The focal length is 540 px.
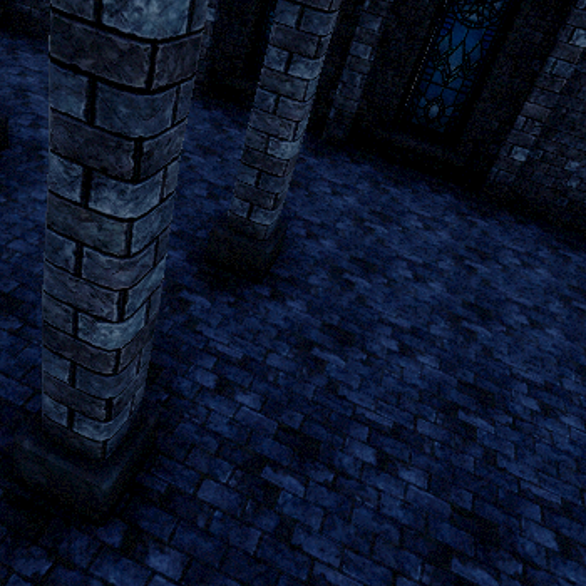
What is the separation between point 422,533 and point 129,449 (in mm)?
2312

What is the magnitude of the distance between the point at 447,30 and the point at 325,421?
7.15 m

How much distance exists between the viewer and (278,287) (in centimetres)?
620

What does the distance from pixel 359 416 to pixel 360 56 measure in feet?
21.2

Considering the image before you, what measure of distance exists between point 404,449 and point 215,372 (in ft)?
5.85

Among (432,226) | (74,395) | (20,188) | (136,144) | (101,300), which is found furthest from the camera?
(432,226)

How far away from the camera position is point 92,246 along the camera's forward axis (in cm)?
247

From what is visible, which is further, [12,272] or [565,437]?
[565,437]

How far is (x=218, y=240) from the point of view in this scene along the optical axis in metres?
5.90

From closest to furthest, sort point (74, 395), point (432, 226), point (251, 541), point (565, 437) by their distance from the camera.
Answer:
point (74, 395) < point (251, 541) < point (565, 437) < point (432, 226)

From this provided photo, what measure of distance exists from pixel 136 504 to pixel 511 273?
6.07 m

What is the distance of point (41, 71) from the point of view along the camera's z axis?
9.22m

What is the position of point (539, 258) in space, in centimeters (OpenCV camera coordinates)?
(376, -58, 850)

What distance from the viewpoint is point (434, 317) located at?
6566 millimetres

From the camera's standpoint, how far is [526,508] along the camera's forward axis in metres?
4.83

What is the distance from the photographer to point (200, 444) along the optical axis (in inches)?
173

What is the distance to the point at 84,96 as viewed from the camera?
80.6 inches

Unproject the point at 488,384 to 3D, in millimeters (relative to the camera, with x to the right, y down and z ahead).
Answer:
(2012, 909, 5905)

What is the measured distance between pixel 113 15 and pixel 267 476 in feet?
11.5

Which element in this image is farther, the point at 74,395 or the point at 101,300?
the point at 74,395

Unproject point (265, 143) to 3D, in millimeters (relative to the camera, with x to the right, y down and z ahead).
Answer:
(-284, -1509, 5192)

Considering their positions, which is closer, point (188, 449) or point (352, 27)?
point (188, 449)

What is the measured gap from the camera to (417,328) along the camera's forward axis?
6.30 m
